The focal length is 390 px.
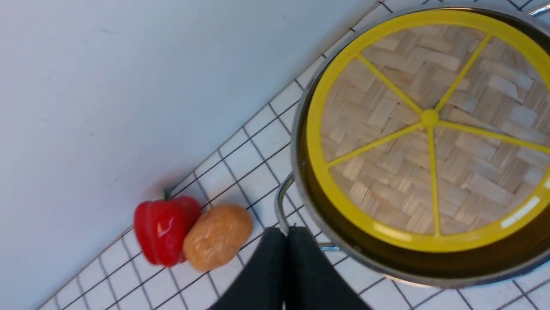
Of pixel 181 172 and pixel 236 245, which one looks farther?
pixel 181 172

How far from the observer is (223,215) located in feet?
1.444

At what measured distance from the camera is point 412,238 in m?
0.338

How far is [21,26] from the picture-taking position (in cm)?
24.9

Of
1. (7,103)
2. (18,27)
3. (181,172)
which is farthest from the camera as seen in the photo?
(181,172)

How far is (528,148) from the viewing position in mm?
307

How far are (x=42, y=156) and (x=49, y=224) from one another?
0.122 m

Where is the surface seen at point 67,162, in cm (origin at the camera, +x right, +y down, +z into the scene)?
(-20.1, 0.2, 37.5)

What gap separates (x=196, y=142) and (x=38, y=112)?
0.622ft

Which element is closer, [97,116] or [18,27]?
[18,27]

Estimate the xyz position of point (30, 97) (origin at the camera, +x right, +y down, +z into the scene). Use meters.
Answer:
(-0.187, -0.047, 0.295)

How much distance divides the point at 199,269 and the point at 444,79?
0.324 m

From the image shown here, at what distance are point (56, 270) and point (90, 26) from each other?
38.5 centimetres

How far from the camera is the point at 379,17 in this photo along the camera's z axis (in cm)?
47.7

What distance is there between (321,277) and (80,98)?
30.4cm

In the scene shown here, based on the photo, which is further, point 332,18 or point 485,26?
point 332,18

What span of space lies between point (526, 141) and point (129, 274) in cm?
49.1

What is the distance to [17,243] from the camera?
17.05 inches

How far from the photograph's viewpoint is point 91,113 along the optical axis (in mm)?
344

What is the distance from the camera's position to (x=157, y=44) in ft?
1.065

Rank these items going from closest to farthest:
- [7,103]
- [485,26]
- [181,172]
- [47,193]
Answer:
[7,103] → [485,26] → [47,193] → [181,172]

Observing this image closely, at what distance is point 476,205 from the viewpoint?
0.318m

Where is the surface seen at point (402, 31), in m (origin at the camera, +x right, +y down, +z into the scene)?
(0.116, -0.118, 0.358)
